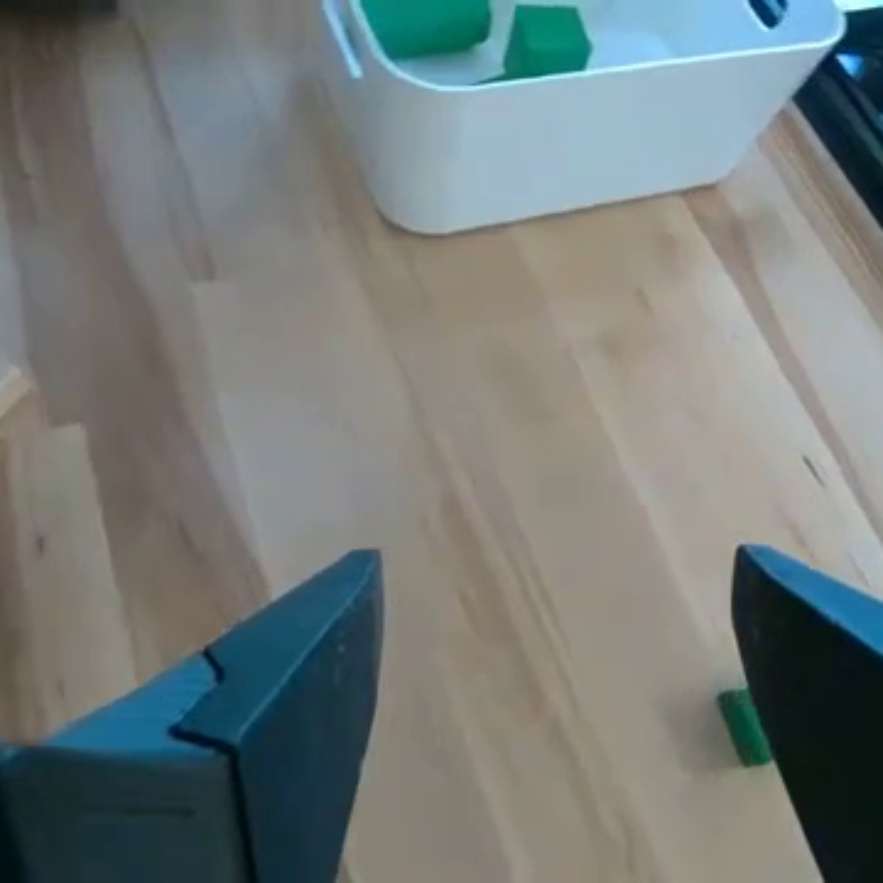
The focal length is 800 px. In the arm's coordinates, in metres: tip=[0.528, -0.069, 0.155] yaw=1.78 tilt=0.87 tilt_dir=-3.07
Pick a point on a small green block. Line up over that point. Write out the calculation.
Small green block: pixel (739, 732)
Where the gripper would land: (442, 745)
Offset right in the image ≈ 0.098 m
Offset up in the image ≈ 0.007 m
Image right, in the arm's axes = (cos(yaw), sin(yaw)) = (cos(1.78), sin(1.78)) = (-0.208, 0.978)
Image up, in the arm's axes = (-sin(yaw), cos(yaw)) = (-0.978, -0.208)
Move = offset right · image right + offset up · image up = 0.098 · (-0.208, 0.978) + 0.007 · (-0.978, -0.208) = (-0.027, 0.094) m
New position = tip + move = (0.528, -0.069) + (-0.027, 0.094) = (0.501, 0.025) m
Length of the move = √((-0.027)² + 0.094²) = 0.098 m
Lined up before moving (within 0.02 m)? 0.098 ≥ 0.02, so no
